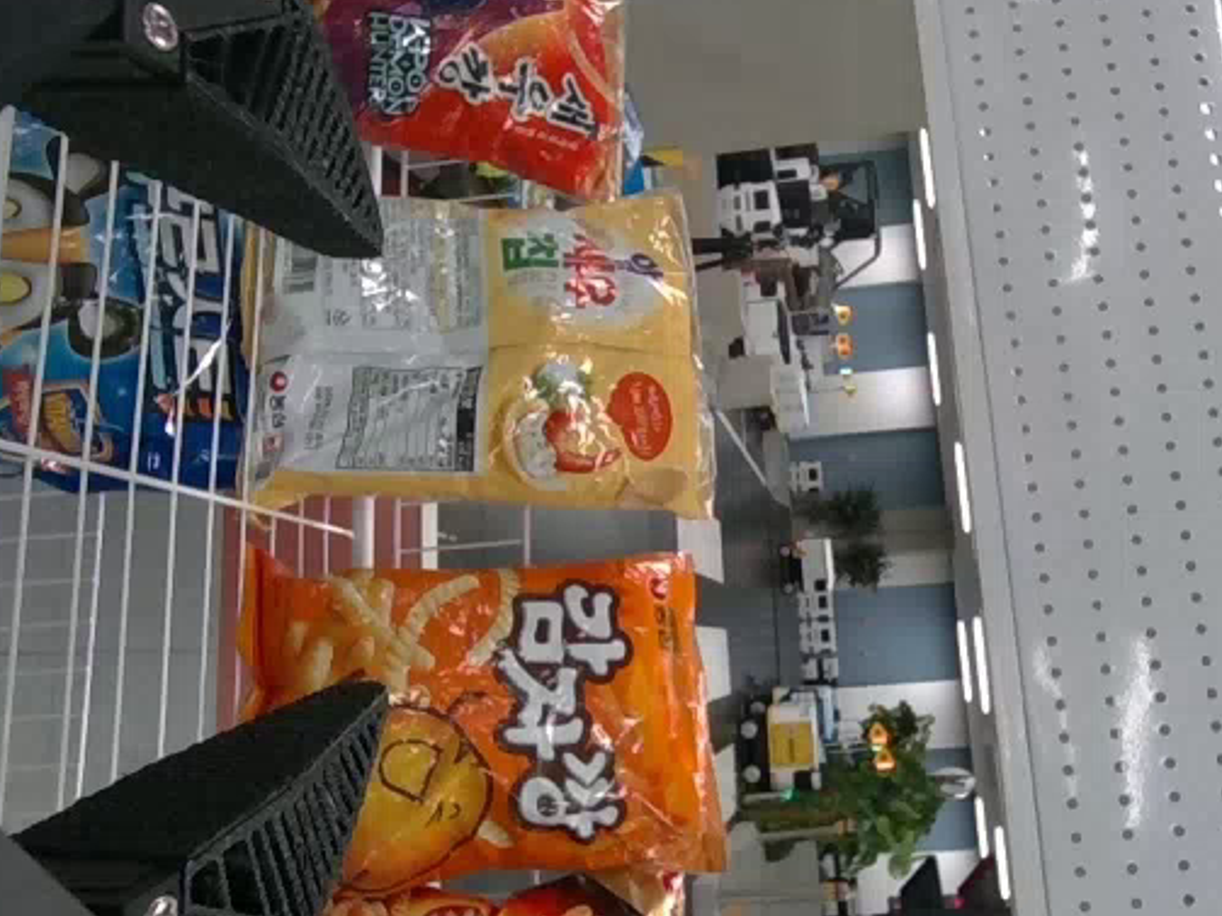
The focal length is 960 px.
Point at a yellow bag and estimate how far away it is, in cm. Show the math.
Location: (487, 363)
Opposite edges: (256, 355), (696, 355)
Size in pixels = 696 − 256 = 440 px
Actual size ≈ 21.3 cm
Depth = focal length × actual size ÷ size in pixels = 960 × 21.3 ÷ 440 = 46.5 cm
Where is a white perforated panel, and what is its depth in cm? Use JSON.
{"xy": [1152, 472], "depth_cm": 49.7}
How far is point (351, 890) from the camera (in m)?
0.425
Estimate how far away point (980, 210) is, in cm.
53.5
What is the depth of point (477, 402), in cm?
46.3
